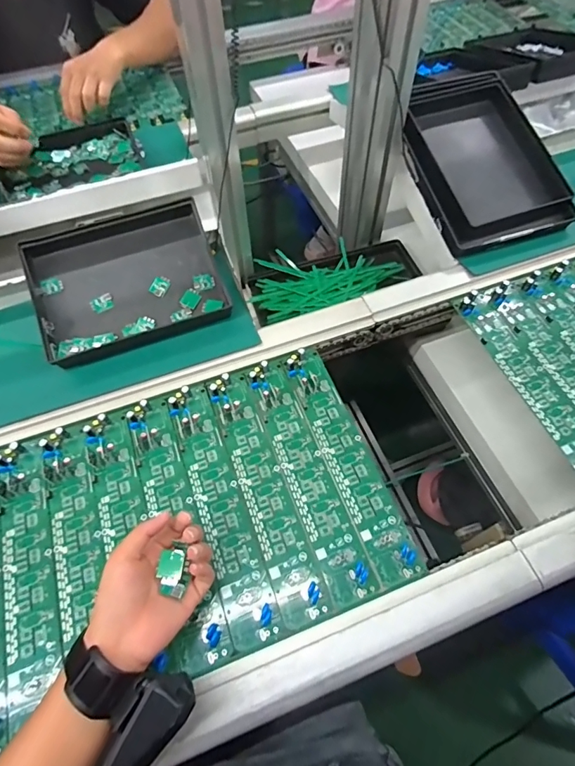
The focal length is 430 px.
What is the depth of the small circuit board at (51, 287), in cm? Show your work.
Edges: (39, 286), (63, 286)
Physical span ≈ 3.1 cm
Span in pixels = 63 − 39 = 24 px
Depth = focal length × physical span ÷ span in pixels = 430 × 3.1 ÷ 24 = 55.5 cm
